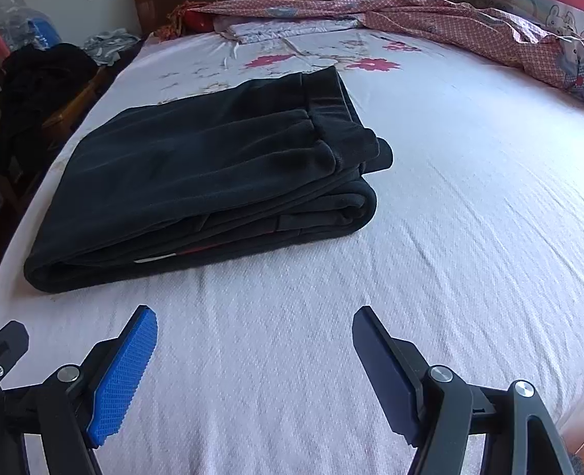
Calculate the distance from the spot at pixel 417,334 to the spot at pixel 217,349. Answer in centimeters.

About 12.0 cm

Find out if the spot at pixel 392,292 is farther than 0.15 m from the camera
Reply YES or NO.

YES

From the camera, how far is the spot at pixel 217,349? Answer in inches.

About 6.9 in

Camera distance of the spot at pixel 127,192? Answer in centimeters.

About 21.0 cm

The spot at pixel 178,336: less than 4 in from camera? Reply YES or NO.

NO

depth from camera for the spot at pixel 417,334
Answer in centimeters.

About 17.7 cm

